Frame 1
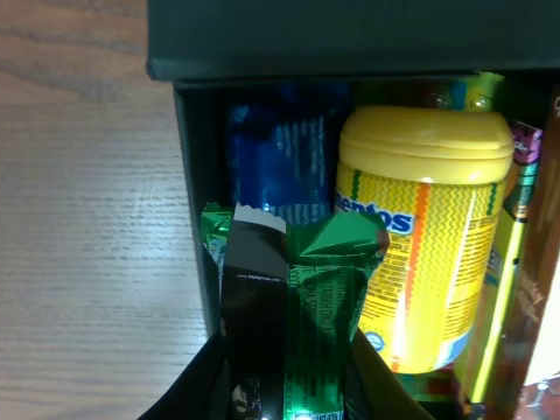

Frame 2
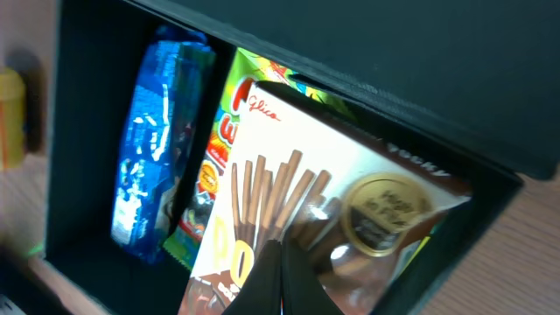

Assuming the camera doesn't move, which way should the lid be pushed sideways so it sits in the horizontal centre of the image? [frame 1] left
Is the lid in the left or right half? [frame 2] right
